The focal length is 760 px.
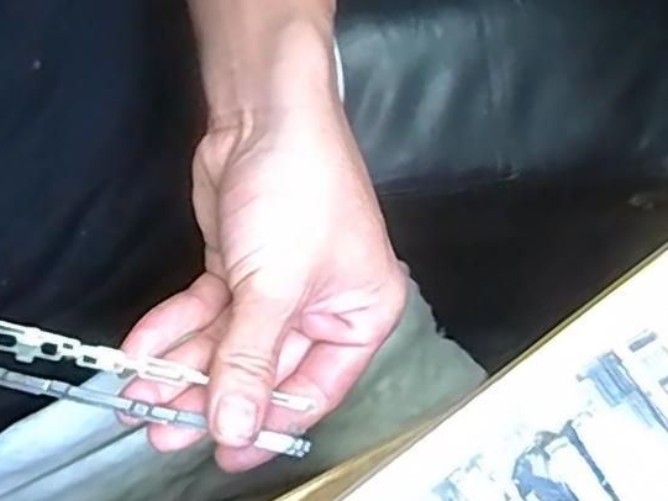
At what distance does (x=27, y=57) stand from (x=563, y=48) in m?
0.57

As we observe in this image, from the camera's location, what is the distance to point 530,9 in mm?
742

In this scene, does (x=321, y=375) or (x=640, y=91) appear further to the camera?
(x=640, y=91)

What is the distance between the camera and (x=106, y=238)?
0.40 metres

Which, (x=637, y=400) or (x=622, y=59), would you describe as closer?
(x=637, y=400)

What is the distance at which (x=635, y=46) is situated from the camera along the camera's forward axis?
0.75 metres

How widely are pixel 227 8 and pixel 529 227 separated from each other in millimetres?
565

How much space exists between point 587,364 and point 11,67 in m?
0.24

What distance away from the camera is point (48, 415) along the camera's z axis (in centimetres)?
39.1

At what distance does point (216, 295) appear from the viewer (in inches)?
11.93

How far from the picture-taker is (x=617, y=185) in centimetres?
72.8

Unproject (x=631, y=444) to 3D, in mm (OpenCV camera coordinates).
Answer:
(96, 63, 254)

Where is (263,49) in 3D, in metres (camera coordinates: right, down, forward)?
(-0.026, -0.073, 0.276)

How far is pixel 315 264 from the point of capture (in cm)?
26.5

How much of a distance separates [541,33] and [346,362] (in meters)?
0.55

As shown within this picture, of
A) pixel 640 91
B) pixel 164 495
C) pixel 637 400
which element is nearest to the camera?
pixel 637 400

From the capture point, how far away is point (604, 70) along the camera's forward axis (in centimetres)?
74.1

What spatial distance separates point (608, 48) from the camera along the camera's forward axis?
0.75 metres

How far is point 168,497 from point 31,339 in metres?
0.20

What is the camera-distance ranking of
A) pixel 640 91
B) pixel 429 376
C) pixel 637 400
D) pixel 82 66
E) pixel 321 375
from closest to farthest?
pixel 637 400, pixel 321 375, pixel 82 66, pixel 429 376, pixel 640 91

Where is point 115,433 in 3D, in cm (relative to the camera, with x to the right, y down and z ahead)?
(-12.1, 10.1, 41.2)

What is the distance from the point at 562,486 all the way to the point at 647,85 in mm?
586

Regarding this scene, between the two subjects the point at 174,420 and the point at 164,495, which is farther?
the point at 164,495
